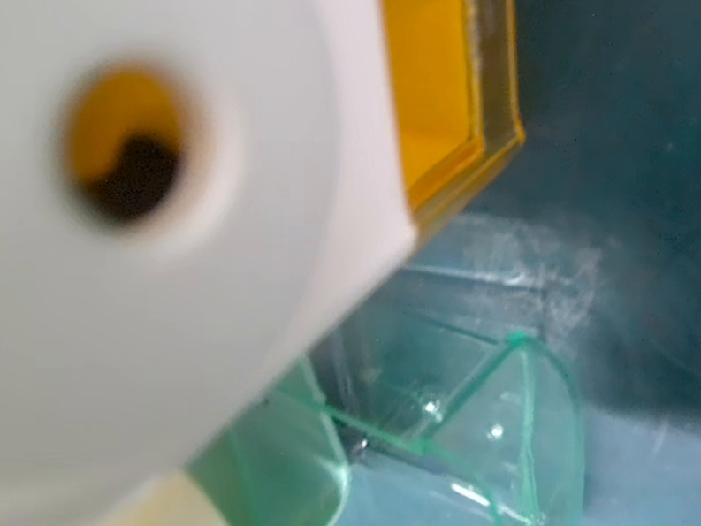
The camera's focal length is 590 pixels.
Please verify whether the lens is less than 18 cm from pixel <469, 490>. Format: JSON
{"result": true}
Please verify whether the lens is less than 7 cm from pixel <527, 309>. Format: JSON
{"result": false}
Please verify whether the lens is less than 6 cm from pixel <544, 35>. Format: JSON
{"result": false}
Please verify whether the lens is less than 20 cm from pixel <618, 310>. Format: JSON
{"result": true}
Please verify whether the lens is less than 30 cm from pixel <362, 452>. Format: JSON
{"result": true}
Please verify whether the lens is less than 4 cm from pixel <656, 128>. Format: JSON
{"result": false}
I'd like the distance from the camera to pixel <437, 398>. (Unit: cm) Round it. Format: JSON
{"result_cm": 13}
